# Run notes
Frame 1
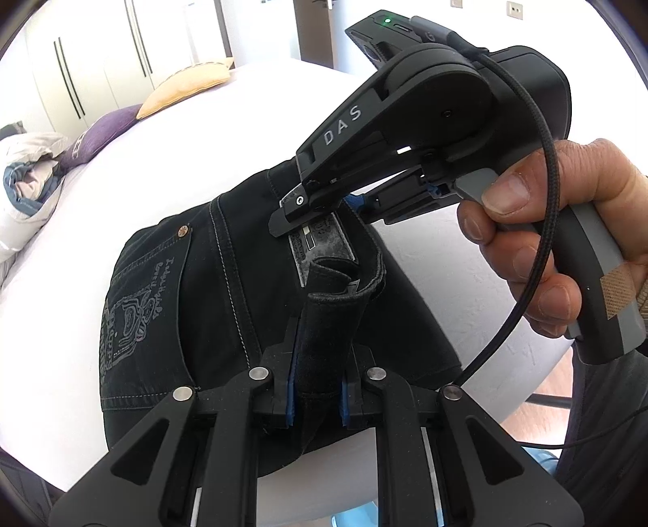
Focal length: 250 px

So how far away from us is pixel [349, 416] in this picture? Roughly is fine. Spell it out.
six centimetres

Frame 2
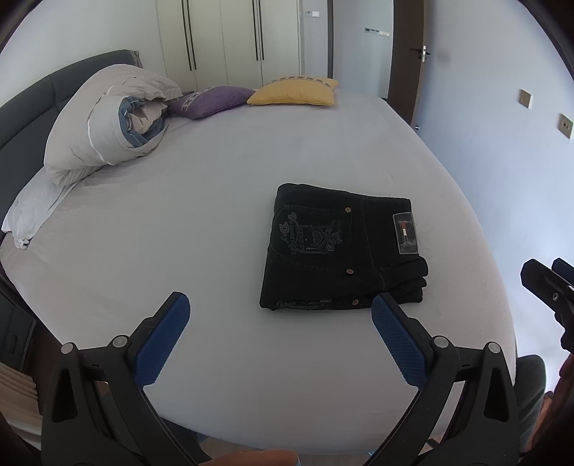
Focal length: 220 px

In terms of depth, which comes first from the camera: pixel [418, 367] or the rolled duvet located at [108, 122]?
pixel [418, 367]

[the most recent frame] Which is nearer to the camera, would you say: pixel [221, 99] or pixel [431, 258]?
pixel [431, 258]

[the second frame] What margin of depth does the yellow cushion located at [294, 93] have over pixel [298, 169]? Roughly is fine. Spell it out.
thirty-nine centimetres

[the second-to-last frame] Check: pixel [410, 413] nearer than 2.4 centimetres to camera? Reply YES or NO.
NO

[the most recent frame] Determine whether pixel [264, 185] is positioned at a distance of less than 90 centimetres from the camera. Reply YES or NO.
YES

